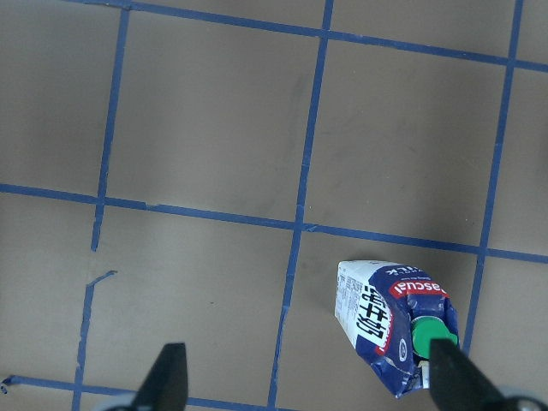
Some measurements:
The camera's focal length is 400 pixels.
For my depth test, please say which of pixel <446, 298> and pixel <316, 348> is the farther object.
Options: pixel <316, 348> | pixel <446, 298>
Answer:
pixel <316, 348>
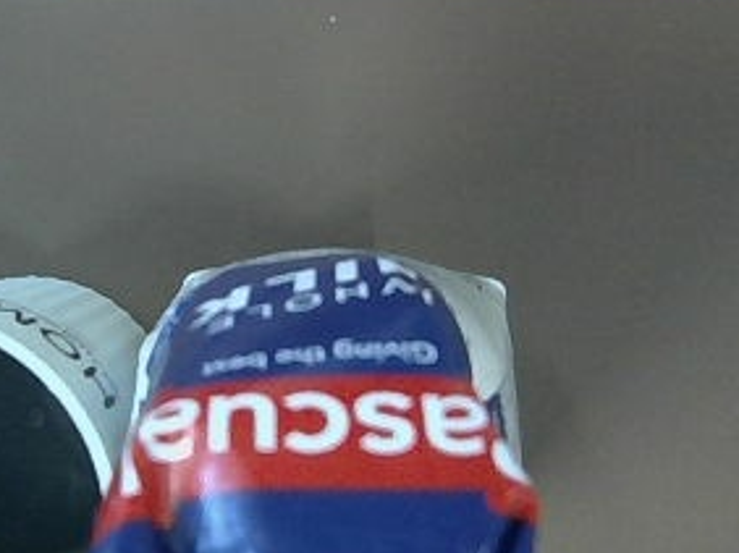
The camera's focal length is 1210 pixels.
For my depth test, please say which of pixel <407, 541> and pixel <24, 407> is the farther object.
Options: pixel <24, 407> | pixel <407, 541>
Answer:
pixel <24, 407>
